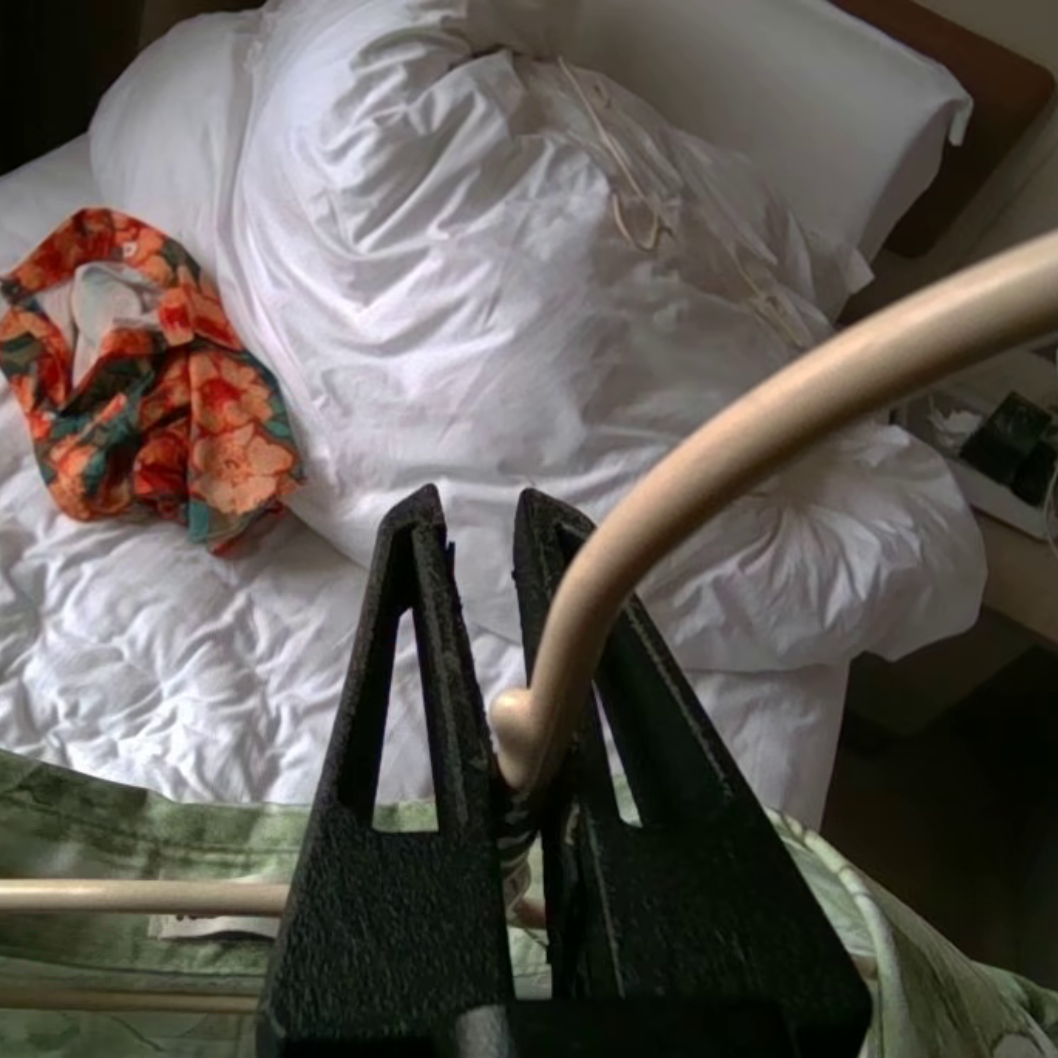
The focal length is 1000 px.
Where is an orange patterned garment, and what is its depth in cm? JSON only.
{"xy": [162, 437], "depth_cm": 92.1}
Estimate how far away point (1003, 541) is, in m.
1.48
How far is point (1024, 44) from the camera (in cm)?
131.2
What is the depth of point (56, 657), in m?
0.85
